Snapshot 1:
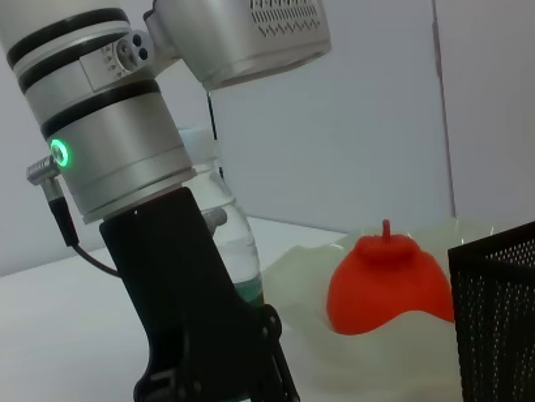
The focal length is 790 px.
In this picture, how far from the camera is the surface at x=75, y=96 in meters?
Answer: 0.325m
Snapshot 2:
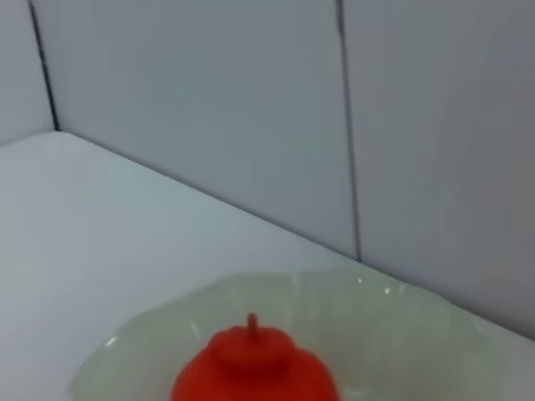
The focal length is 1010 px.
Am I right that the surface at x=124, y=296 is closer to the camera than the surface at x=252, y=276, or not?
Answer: no
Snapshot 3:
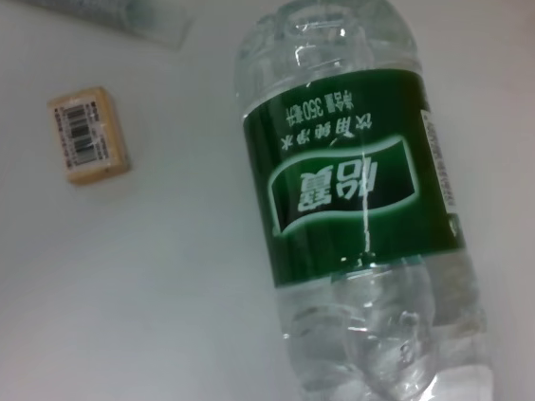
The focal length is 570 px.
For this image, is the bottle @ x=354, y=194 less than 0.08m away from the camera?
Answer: no
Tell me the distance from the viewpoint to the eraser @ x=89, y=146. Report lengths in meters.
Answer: 0.212m
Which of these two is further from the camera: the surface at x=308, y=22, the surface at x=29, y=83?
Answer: the surface at x=29, y=83
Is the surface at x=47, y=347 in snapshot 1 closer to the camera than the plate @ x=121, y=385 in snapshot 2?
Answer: no
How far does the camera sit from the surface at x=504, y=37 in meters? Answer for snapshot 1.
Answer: 0.636m
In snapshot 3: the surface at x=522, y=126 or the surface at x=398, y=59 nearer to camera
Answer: the surface at x=398, y=59
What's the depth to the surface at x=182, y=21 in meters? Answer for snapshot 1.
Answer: 0.313m
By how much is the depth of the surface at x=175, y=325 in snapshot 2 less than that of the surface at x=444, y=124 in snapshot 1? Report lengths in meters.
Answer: 0.154m
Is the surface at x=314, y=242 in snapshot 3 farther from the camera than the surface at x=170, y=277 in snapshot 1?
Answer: no
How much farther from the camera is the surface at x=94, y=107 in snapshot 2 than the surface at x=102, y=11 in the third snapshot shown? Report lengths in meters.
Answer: 0.687m
